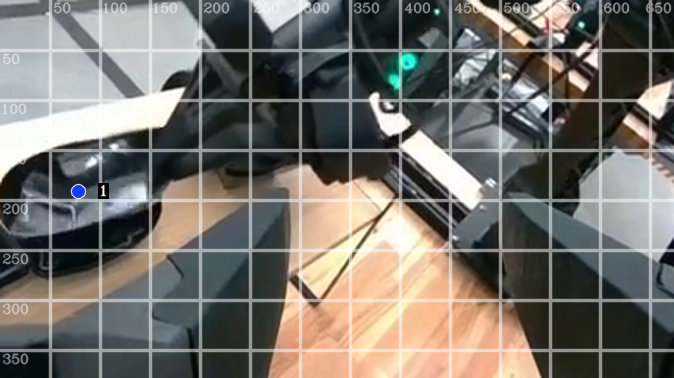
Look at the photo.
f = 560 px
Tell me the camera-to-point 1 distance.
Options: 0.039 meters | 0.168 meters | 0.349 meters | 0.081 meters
0.349 meters
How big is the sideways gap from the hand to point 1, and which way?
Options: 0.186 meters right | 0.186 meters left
0.186 meters left
